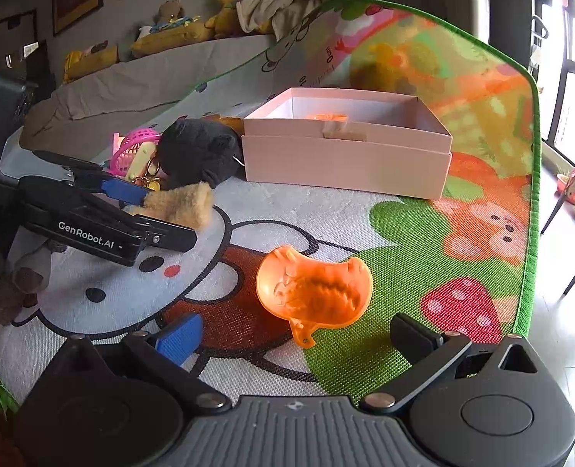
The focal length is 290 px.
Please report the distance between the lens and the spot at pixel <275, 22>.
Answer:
89.9 centimetres
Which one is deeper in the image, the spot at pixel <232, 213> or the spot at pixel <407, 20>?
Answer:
the spot at pixel <407, 20>
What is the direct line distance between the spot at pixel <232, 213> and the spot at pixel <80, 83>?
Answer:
188.7 centimetres
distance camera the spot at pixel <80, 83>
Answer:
127.4 centimetres
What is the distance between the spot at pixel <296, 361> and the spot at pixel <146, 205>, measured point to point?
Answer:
18.7 centimetres
